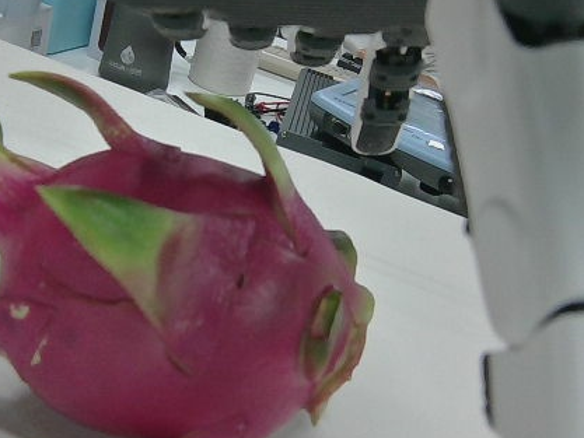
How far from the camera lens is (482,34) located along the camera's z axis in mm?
72

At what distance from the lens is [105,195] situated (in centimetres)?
16.0

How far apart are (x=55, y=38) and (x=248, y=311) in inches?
25.48

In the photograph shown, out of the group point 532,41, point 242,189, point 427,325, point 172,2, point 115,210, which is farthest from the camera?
point 427,325

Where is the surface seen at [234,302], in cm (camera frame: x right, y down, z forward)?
(-1.7, 2.4, 18.6)

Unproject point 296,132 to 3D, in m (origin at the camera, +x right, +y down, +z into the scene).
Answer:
(0.004, -0.081, 0.598)

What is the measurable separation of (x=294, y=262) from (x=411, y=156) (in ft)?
1.211

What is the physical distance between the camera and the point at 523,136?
70 millimetres

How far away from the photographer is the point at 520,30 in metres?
0.070

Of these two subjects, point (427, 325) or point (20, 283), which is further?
point (427, 325)

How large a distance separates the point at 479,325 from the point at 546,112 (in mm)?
318

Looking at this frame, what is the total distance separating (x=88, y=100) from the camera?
0.717ft

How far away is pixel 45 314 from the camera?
0.183 meters

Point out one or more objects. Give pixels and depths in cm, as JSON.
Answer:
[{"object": "dragon fruit", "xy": [171, 311], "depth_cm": 17.5}]

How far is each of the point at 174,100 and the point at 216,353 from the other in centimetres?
56.1

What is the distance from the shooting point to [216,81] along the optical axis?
799mm

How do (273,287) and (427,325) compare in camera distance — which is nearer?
(273,287)

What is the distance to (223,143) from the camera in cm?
47.3
